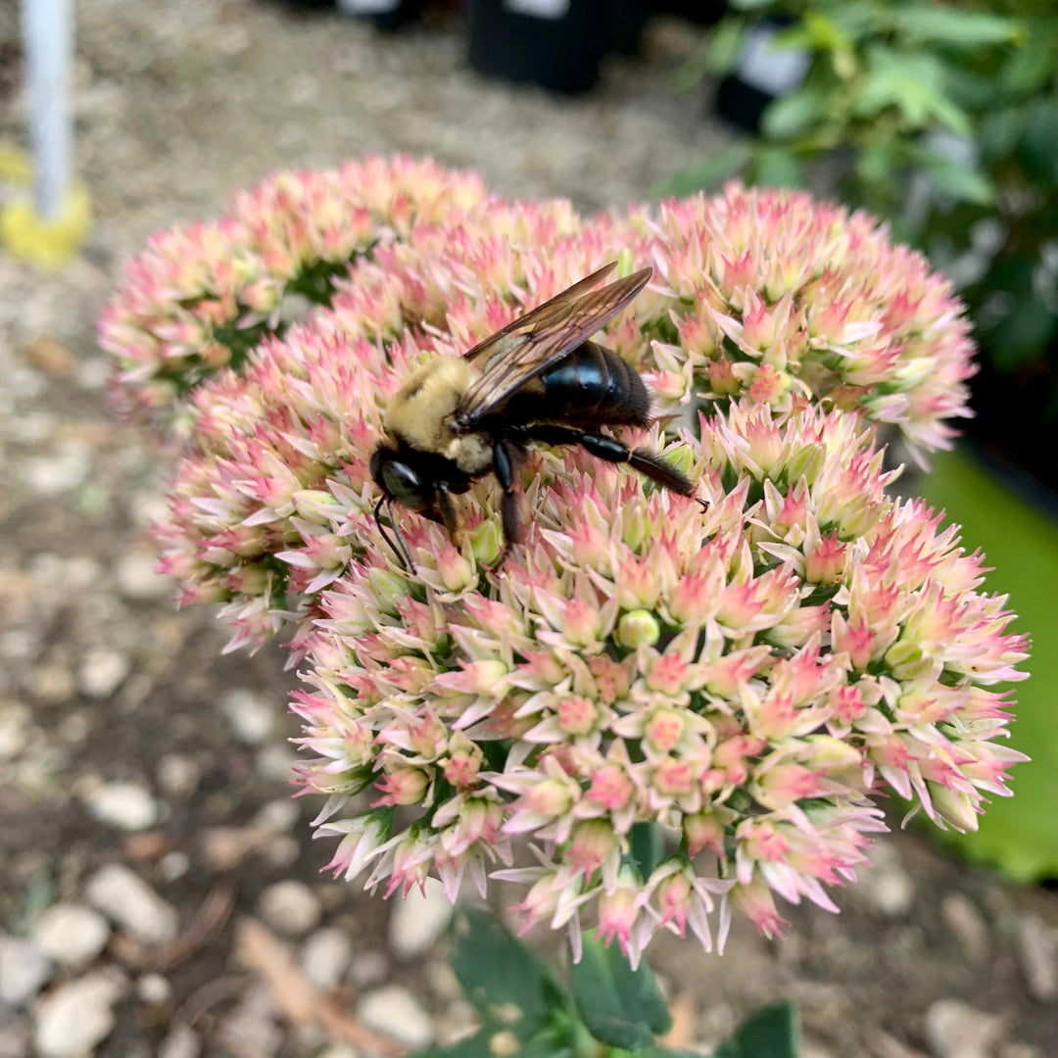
the bee at 513,410 length: 1 inch.
estimated width of the sedum flower cluster at 611,568: 3 inches.
range to the sedum flower cluster at 611,568: 4 inches.
the bee at 513,410 depth from viewpoint: 5 inches.
